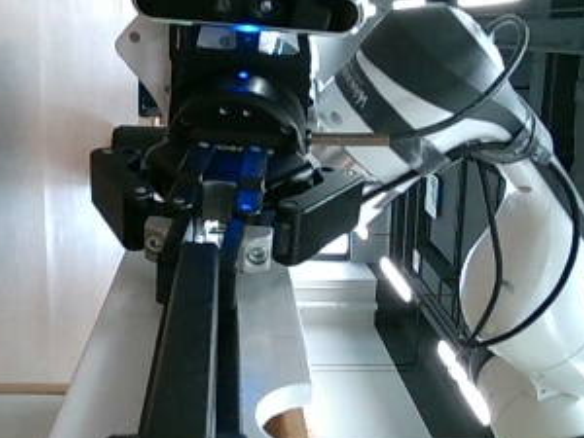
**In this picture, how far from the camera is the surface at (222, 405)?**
About 19.2 centimetres.

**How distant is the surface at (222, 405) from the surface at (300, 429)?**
About 5.1 centimetres.

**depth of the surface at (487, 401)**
About 83.5 centimetres.

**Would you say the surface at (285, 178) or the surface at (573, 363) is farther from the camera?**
The surface at (573, 363).

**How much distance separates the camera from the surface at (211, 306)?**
About 20.8 centimetres.

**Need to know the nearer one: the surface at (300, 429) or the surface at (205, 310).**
The surface at (205, 310).

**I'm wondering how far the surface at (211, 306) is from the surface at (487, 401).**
About 68.9 centimetres.

